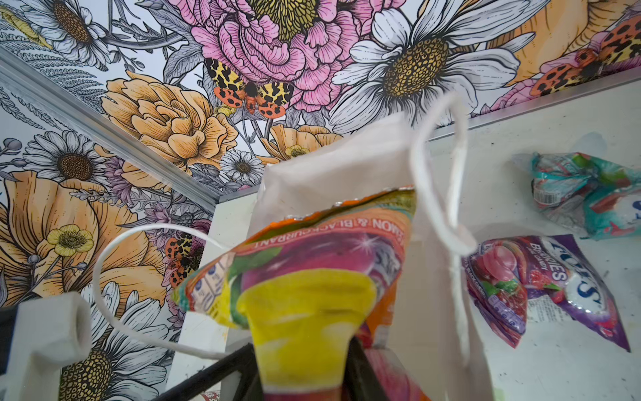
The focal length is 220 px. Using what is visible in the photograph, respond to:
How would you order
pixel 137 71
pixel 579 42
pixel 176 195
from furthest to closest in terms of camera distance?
pixel 176 195
pixel 137 71
pixel 579 42

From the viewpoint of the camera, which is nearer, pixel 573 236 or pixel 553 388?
pixel 553 388

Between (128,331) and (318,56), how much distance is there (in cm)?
65.4

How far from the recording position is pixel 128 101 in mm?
462

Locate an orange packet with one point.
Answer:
[312, 277]

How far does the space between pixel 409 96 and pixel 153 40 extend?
1.452 ft

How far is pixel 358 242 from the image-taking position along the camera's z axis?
8.1 centimetres

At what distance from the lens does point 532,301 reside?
28.2cm

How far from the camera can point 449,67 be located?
0.368 metres

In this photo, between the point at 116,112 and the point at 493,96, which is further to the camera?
the point at 116,112

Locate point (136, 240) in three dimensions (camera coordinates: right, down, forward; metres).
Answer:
(-0.429, 0.063, 0.542)

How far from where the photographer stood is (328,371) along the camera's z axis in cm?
6.6

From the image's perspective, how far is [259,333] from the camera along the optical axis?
71mm

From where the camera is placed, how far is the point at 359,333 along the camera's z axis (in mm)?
84

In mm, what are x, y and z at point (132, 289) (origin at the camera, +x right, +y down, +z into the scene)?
(-420, 165, 517)

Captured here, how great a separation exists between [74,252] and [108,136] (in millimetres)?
244

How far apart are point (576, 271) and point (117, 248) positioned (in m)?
0.767

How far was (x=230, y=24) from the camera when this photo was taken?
337 mm
